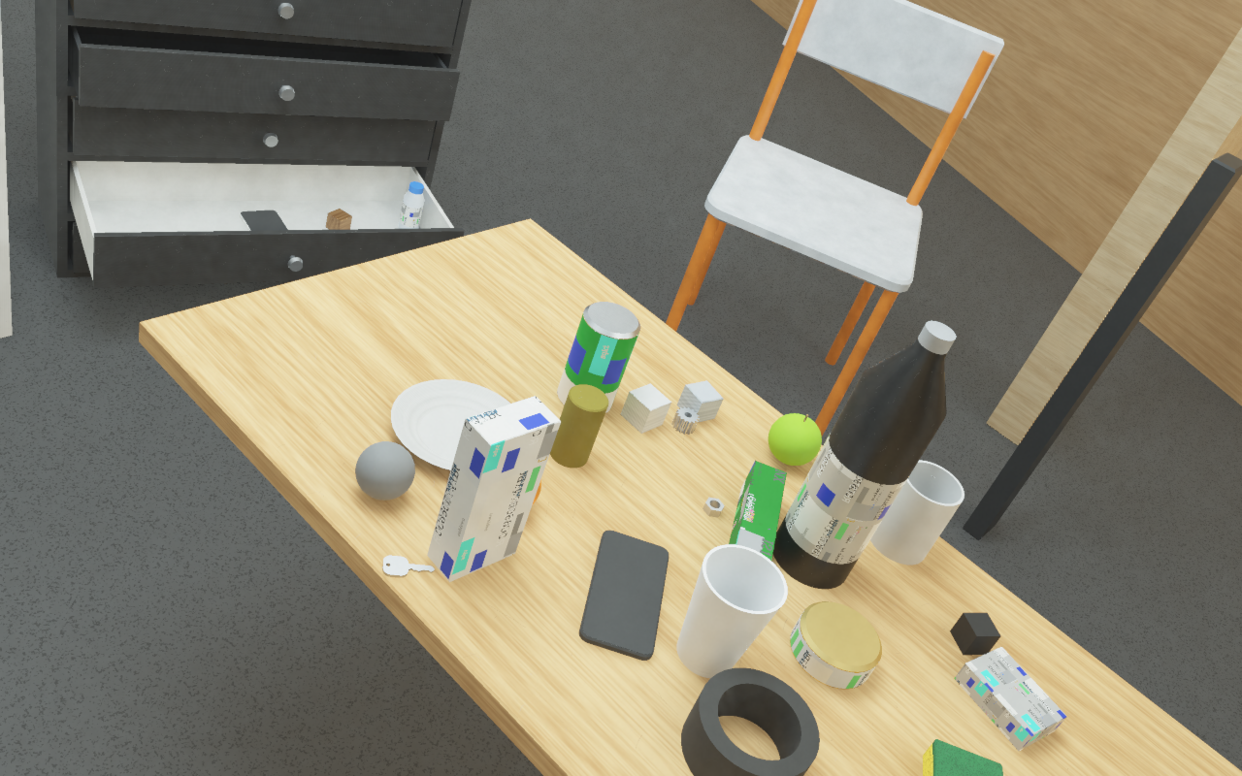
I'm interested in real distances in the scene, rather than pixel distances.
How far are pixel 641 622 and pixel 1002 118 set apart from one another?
130.07 inches

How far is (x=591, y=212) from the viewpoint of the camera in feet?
9.885

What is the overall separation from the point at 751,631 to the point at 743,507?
21.2cm

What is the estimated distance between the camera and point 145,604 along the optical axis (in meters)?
1.674

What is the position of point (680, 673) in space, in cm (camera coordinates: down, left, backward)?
(26.4, -5.5, -103.8)

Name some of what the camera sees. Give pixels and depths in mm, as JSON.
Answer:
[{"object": "phone", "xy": [625, 596], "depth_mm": 1081}, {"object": "box", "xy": [492, 486], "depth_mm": 982}]

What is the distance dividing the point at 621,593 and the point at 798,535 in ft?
0.668

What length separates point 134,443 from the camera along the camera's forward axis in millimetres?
1912

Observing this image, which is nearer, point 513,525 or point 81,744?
point 513,525

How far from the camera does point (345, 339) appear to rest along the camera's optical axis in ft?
4.166

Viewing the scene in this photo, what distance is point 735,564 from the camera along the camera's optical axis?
104.1cm

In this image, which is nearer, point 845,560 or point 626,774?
point 626,774

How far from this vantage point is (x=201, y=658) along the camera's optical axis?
163.3 cm

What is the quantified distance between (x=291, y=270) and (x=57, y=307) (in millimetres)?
443

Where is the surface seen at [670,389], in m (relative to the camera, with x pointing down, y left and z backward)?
(0.002, -0.061, -1.381)

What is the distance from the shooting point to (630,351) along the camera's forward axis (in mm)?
1247

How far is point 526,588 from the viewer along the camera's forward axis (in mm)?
1063

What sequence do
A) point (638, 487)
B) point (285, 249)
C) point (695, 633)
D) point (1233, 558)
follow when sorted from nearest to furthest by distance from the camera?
point (695, 633)
point (638, 487)
point (285, 249)
point (1233, 558)
